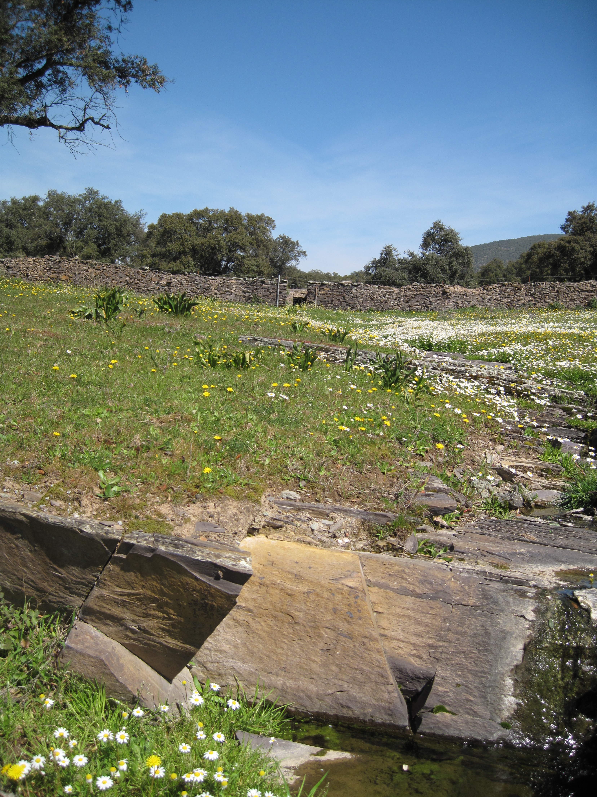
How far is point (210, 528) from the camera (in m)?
3.309
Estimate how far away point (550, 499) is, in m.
4.652
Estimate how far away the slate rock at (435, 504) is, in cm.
412.1
